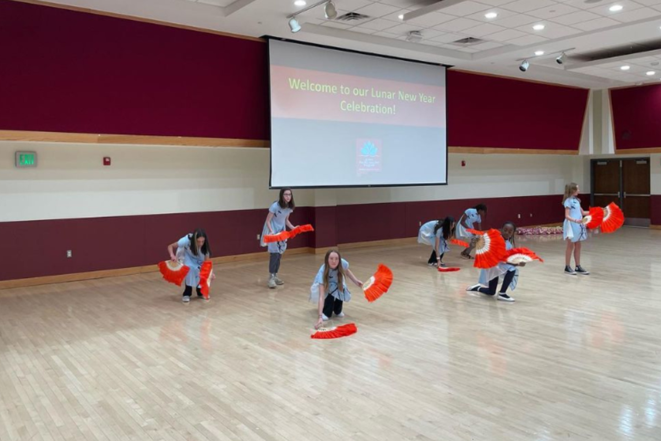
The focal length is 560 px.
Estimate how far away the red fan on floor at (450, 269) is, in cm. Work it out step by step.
Endpoints: (437, 269), (460, 269)
Real span ≈ 37.7 cm
Apparent span = 460 - 437 = 23 px
Distance = focal length * real span / apparent span = 560 * 37.7 / 23 = 917.9 cm
